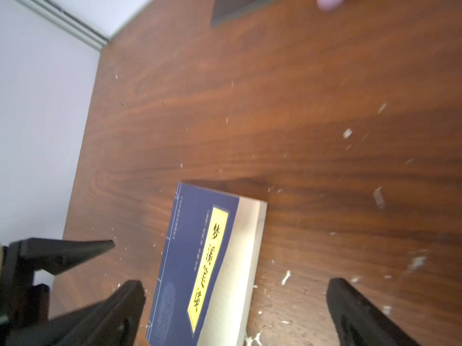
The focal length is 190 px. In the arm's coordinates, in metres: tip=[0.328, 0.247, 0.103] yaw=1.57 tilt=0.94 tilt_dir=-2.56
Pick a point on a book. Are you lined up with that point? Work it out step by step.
Book: at (204, 289)
Where the gripper would land if lowered straight down: (289, 264)
Offset right in the picture: about -0.091 m
Offset up in the picture: about -0.030 m
Picture right, in the arm's axes = (cos(yaw), sin(yaw)) = (cos(1.57), sin(1.57)) = (0.001, 1.000)
Picture up, in the arm's axes = (-sin(yaw), cos(yaw)) = (-1.000, 0.001)
Move = offset right * picture right + offset up * picture up = -0.091 * (0.001, 1.000) + (-0.030) * (-1.000, 0.001) = (0.030, -0.091) m
New position = tip + move = (0.328, 0.247) + (0.030, -0.091) = (0.358, 0.156) m
Distance to move = sqrt(0.030^2 + (-0.091)^2) = 0.096 m
Lined up (within 0.02 m)? 0.096 >= 0.02, so no
